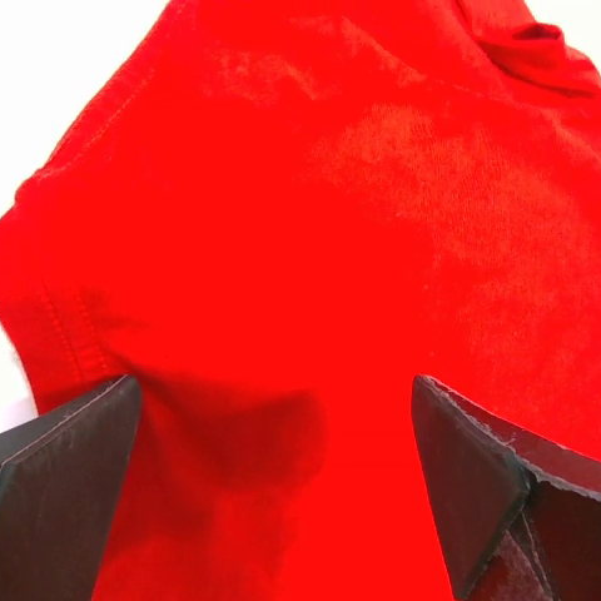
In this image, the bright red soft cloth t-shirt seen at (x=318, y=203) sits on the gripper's right.
